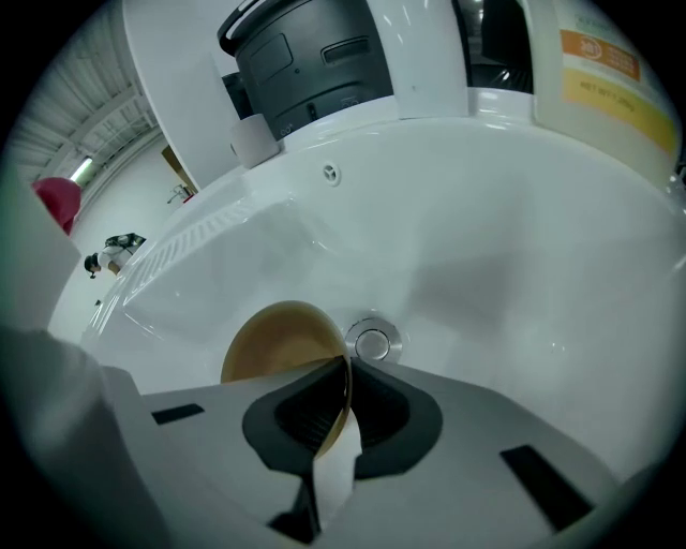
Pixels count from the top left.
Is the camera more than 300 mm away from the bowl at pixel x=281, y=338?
Nope.

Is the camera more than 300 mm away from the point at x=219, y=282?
Nope.

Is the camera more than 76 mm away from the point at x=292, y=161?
Yep.

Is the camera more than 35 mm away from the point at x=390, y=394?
Yep.

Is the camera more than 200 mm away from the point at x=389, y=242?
Nope.

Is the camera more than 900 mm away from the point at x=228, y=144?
Nope.

